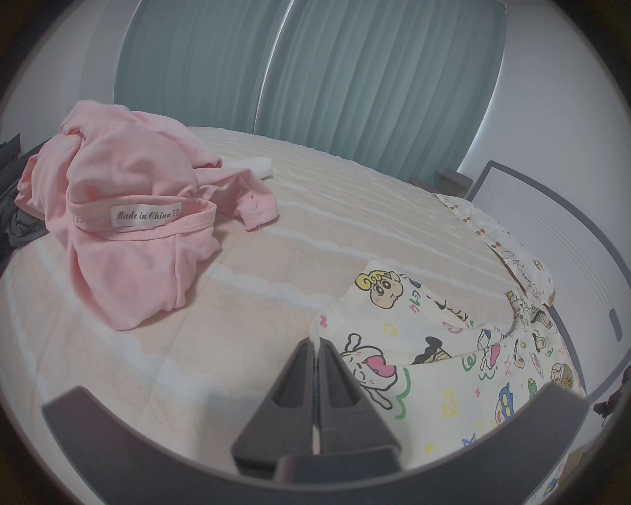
how far past the surface at (225, 214) is the surface at (289, 186), depth-wise
11.9 cm.

In this picture, how far from the camera is the surface at (241, 123)?
95.5 cm.

From where this photo was taken, how far away is the surface at (393, 391)?
7.5 cm.

Guess how far the surface at (421, 246) is from the lens.
26.8 cm.

